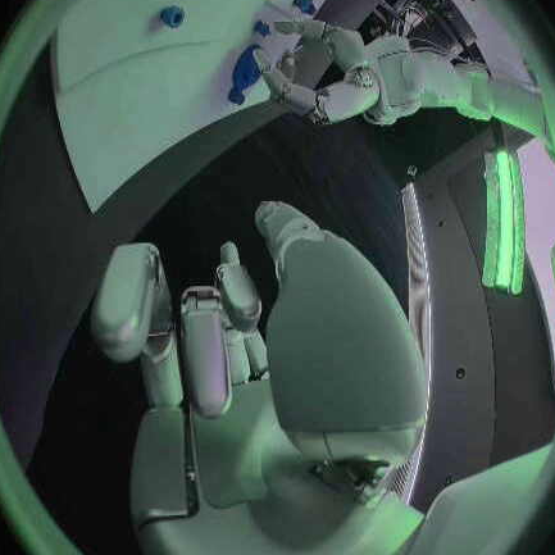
Kindly provide the distance between the point at (149, 122) and the point at (174, 122). Report lengths in centimeters. Answer: About 4.4 cm
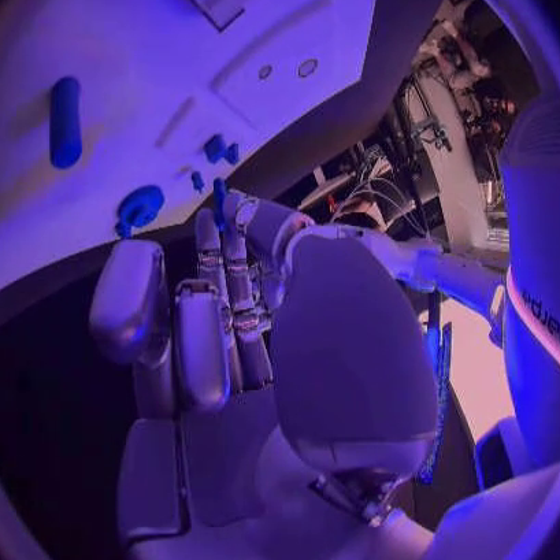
Kindly provide the distance between the point at (234, 169) and the point at (423, 188). Report lengths in centimeters. Answer: About 157.1 cm
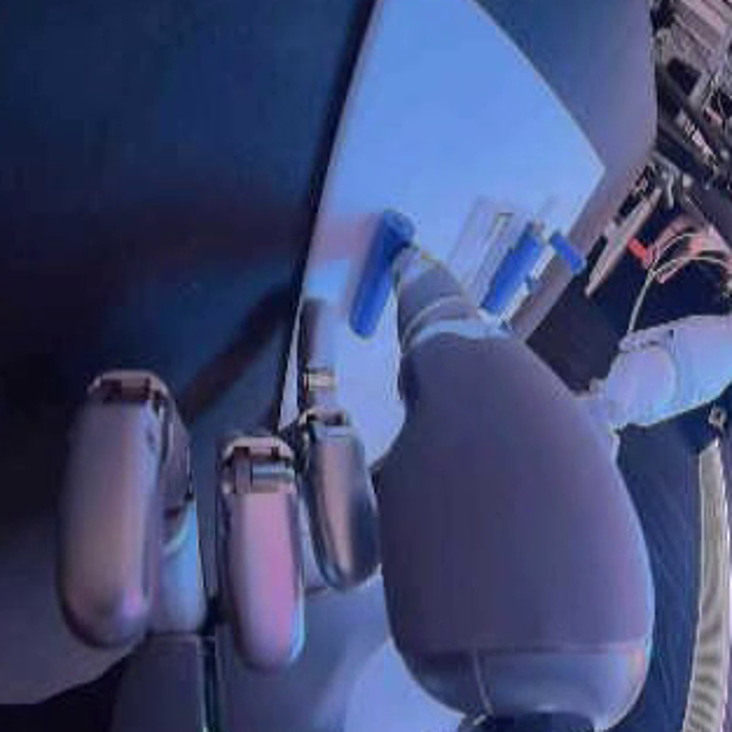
Kindly provide the distance between the point at (532, 94) and the point at (403, 125). Report lengths in centimeters. Answer: About 9.4 cm
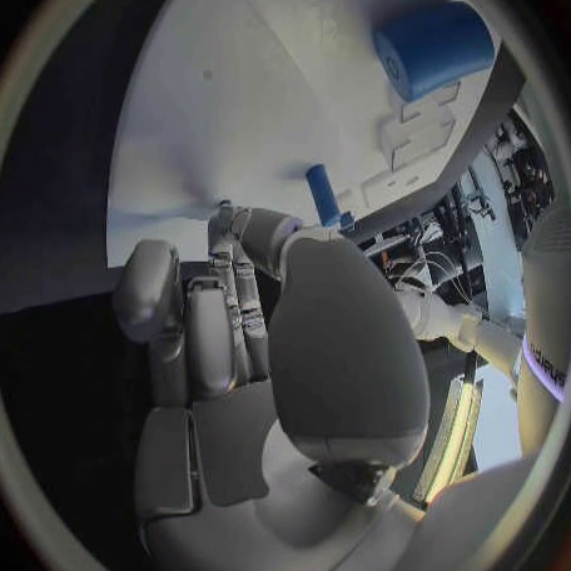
Kindly provide the distance between the point at (239, 143) and the point at (366, 195). Report lengths in centimeters. Answer: About 20.5 cm
